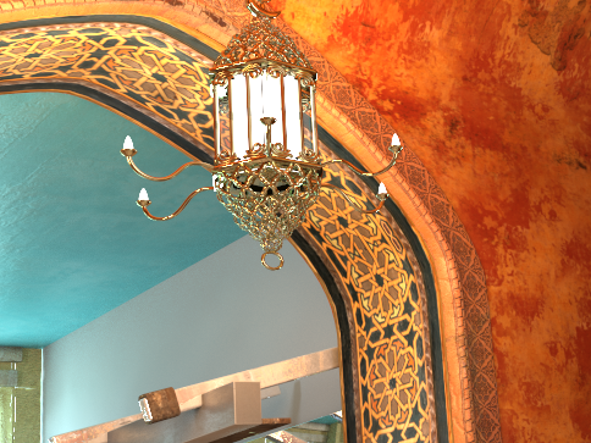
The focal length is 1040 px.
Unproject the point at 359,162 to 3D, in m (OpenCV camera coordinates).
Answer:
(0.37, -0.36, 6.57)

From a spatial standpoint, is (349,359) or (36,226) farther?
(36,226)

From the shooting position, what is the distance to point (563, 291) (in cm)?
708

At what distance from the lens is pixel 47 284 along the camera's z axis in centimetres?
1106

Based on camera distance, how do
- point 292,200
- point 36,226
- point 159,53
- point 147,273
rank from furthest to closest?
point 147,273 > point 36,226 > point 159,53 > point 292,200

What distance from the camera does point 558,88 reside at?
751 cm

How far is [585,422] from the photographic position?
22.4 ft

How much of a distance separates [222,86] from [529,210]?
113 inches

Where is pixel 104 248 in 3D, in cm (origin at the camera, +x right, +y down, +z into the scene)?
(-154, 24, 1009)

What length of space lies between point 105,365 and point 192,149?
17.5ft

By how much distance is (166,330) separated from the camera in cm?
1098

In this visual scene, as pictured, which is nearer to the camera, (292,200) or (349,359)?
(292,200)

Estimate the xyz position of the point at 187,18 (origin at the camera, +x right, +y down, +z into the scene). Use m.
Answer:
(-0.54, -1.07, 6.12)

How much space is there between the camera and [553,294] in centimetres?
702

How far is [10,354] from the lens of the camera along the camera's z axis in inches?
522

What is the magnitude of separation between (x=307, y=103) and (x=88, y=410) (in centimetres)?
796

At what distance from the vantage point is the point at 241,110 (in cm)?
491

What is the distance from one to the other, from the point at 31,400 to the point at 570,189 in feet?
25.7

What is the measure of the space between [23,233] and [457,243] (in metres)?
4.22

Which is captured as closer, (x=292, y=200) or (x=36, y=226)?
(x=292, y=200)

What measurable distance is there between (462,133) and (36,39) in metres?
2.49

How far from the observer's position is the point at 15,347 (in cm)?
1331

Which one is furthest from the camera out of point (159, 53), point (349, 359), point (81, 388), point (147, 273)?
point (81, 388)
